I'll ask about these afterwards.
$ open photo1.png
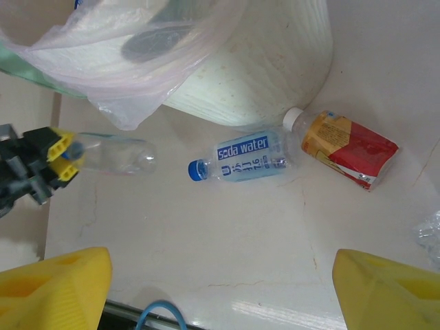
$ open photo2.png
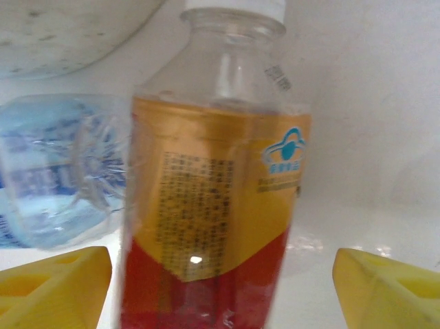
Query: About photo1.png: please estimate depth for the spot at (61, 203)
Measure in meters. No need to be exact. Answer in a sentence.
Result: Measured from the camera, the spot at (61, 203) is 0.67 metres away.
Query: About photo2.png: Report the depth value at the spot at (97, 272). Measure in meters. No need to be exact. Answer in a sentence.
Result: Measured from the camera, the spot at (97, 272) is 0.09 metres away.
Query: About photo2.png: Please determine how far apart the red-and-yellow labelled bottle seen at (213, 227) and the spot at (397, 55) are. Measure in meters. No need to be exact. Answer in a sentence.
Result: Between the red-and-yellow labelled bottle seen at (213, 227) and the spot at (397, 55), the distance is 0.09 metres.
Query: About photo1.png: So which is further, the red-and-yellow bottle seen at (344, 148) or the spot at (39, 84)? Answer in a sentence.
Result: When the red-and-yellow bottle seen at (344, 148) and the spot at (39, 84) are compared by camera distance, the farther is the spot at (39, 84).
